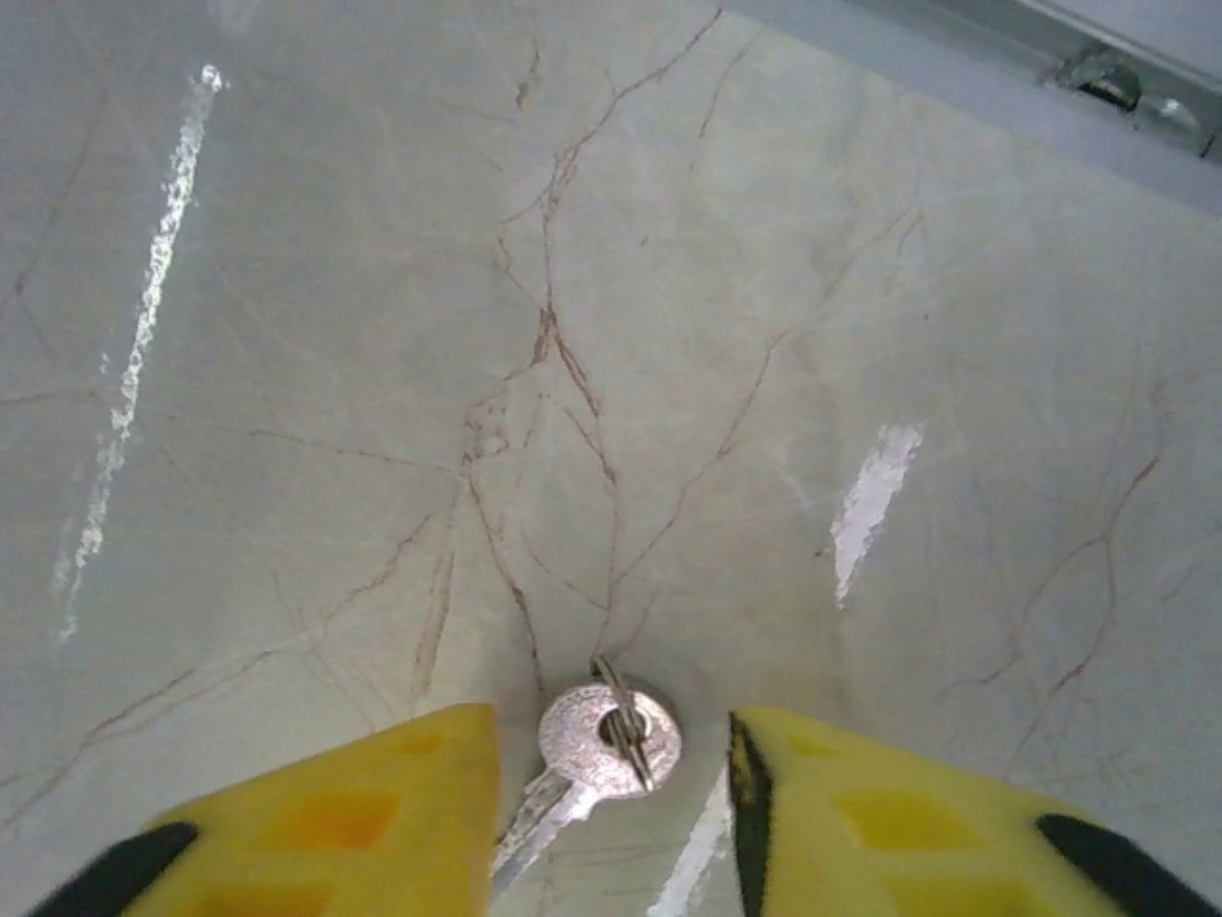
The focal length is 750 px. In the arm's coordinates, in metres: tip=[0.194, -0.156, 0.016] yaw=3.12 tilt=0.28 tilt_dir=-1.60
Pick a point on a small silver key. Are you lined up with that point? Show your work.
Small silver key: at (587, 772)
Where the gripper would land: (613, 718)
Offset right in the image ≈ -0.004 m
Offset up in the image ≈ -0.008 m
Image right, in the arm's axes = (cos(yaw), sin(yaw)) = (cos(3.12), sin(3.12)) = (-1.000, 0.022)
Image up, in the arm's axes = (-sin(yaw), cos(yaw)) = (-0.022, -1.000)
Move = offset right · image right + offset up · image up = -0.004 · (-1.000, 0.022) + (-0.008) · (-0.022, -1.000) = (0.004, 0.008) m
New position = tip + move = (0.194, -0.156) + (0.004, 0.008) = (0.198, -0.148) m
Length of the move = √(0.004² + 0.008²) = 0.009 m
Lined up (within 0.02 m)? 0.009 < 0.02, so yes
